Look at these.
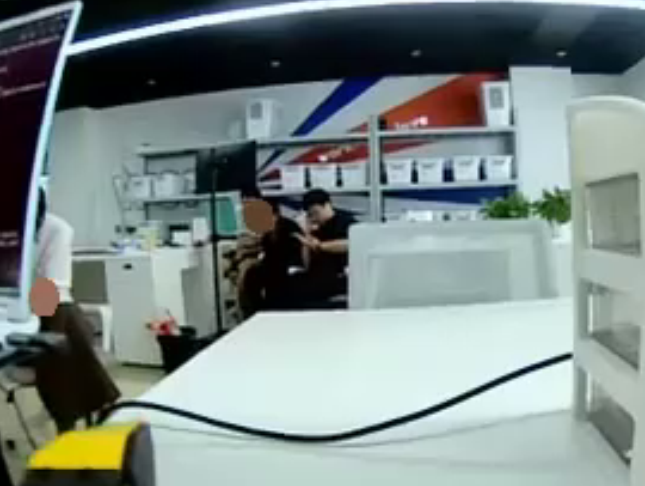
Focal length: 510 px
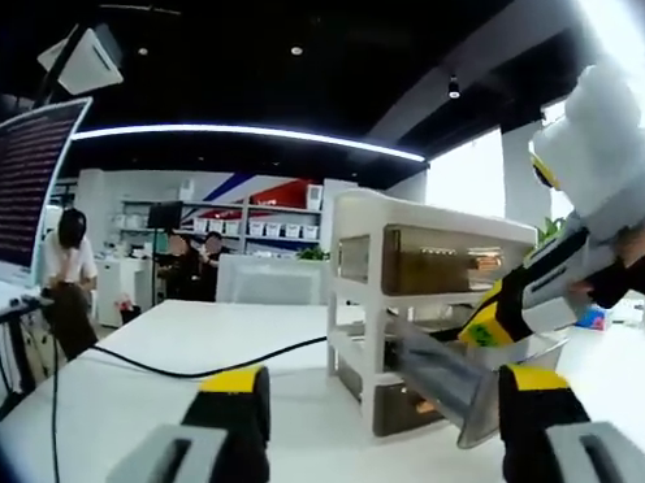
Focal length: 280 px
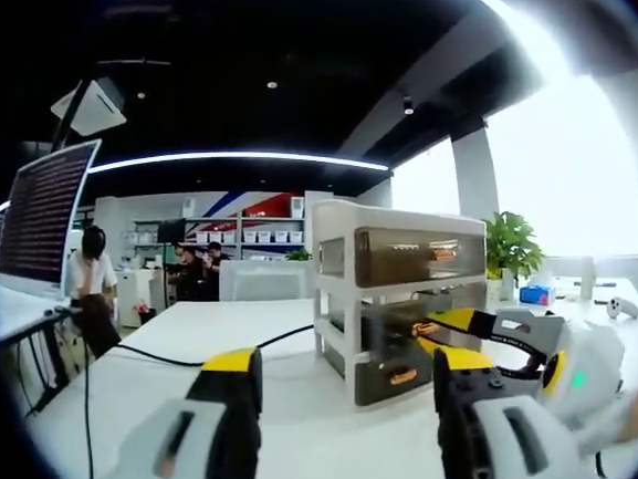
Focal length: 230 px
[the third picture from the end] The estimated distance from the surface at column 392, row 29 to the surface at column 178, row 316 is 321 centimetres.
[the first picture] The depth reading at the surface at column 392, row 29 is 447 centimetres.
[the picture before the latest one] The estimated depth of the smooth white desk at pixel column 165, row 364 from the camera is 35 centimetres.
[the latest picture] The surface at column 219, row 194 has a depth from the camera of 503 centimetres.
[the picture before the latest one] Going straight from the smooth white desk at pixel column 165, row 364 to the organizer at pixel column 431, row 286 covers 40 centimetres.
